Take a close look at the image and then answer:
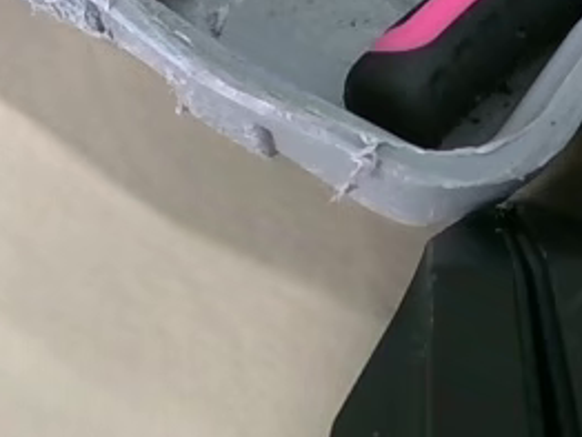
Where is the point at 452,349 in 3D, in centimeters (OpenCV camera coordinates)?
(1.3, 1.1, 7.0)

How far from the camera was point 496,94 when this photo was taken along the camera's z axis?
9.5cm

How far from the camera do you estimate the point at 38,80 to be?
0.111m

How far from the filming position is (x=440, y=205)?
8.5 centimetres

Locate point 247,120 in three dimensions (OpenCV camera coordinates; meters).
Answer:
(-0.004, -0.010, 0.091)

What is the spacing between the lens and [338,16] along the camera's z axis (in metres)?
0.101

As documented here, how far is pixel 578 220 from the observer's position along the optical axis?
3.28 inches

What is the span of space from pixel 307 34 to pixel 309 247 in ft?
0.080

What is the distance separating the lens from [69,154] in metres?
0.107

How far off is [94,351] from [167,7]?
38mm

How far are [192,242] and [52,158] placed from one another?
0.020m

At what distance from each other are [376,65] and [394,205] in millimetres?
15

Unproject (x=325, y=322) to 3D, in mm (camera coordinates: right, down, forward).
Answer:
(4, 12, 97)

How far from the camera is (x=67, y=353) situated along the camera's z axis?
0.098 meters

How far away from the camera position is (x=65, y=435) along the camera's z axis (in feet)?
0.310

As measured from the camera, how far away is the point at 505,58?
0.092 metres
